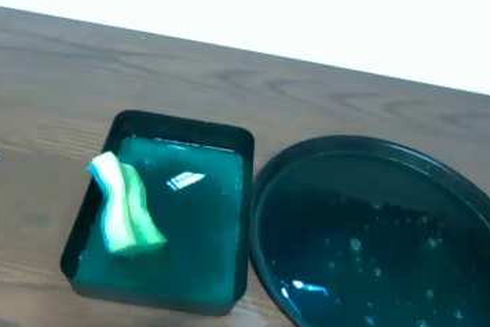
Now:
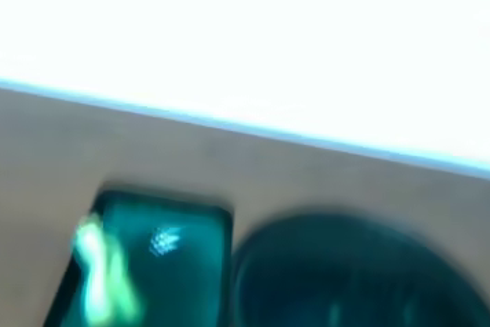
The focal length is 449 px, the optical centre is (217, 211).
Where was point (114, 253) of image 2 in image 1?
[133, 181]
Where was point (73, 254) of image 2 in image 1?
[91, 182]
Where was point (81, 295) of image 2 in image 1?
[101, 222]
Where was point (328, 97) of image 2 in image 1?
[355, 19]
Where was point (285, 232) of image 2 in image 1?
[307, 162]
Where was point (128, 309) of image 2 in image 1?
[148, 238]
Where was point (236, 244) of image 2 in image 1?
[256, 174]
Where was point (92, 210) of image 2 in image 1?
[110, 138]
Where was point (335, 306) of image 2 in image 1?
[357, 237]
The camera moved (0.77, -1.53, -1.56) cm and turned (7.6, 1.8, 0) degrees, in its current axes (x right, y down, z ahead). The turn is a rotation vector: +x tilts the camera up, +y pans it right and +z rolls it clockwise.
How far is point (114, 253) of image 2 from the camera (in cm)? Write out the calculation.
Match in image 1: (133, 181)
Lens distortion: small
Without the rotation = (133, 181) rotated by (-7.6, -1.8, 0) degrees = (118, 241)
Disparity in y = 241 − 253 = -12 px
Pixels from centre = 241 − 211 = 30 px
Depth = (focal length × move down − pixels from centre × move ahead) ÷ disparity = (449 × (-1.53) − 30 × (-1.56)) ÷ (-12) = (-686.97 − (-46.8)) ÷ (-12) = -640.17 ÷ (-12) = 53.3 cm
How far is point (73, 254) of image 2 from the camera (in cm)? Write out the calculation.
Match in image 1: (91, 182)
Lens distortion: small
Without the rotation = (91, 182) rotated by (-7.6, -1.8, 0) degrees = (76, 242)
Disparity in y = 242 − 254 = -12 px
Pixels from centre = 242 − 211 = 31 px
Depth = (focal length × move down − pixels from centre × move ahead) ÷ disparity = (449 × (-1.53) − 31 × (-1.56)) ÷ (-12) = (-686.97 − (-48.36)) ÷ (-12) = -638.61 ÷ (-12) = 53.2 cm
